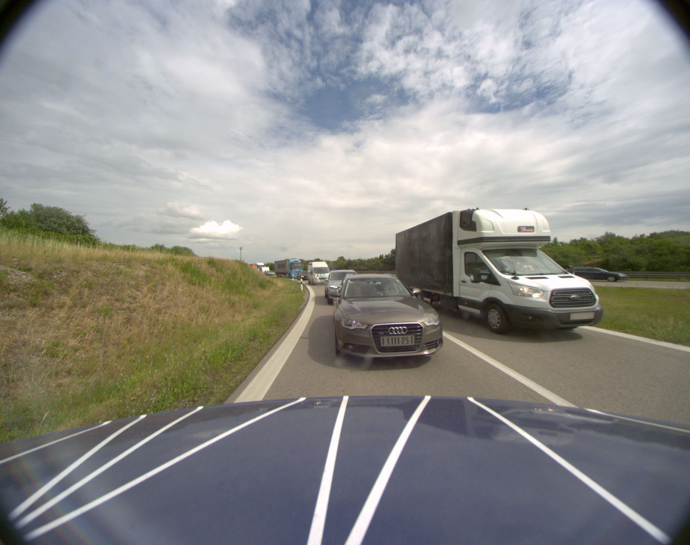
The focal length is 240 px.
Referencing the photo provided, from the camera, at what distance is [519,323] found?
16.8 ft

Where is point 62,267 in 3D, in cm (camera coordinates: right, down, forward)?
(-859, -22, 733)

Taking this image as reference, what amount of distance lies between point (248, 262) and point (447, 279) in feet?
106

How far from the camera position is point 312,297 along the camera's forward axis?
15.5m

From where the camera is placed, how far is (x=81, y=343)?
5.35 metres

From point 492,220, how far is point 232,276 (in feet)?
57.9

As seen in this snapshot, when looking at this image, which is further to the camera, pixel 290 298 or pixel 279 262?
pixel 279 262

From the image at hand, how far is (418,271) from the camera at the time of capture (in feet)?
29.5

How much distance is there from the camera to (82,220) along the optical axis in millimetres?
51082

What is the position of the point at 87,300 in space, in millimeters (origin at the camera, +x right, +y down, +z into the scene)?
(-7004, 676, 6545)

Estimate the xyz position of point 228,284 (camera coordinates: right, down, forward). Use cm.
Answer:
(-772, 64, 1581)

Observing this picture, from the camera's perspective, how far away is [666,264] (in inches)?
1366

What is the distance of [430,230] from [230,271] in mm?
17448

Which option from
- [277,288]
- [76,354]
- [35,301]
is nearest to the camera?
[76,354]

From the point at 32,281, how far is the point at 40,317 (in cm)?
158

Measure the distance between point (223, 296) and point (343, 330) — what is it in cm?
1078

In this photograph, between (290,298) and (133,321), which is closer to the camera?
(133,321)

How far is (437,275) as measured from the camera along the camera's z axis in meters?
7.51

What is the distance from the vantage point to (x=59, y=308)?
18.9ft

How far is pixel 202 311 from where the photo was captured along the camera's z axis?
31.2 ft

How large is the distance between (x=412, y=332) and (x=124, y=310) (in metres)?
8.19

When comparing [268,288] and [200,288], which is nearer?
[200,288]

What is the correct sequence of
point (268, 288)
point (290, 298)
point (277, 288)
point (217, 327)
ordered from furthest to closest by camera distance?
point (277, 288)
point (268, 288)
point (290, 298)
point (217, 327)
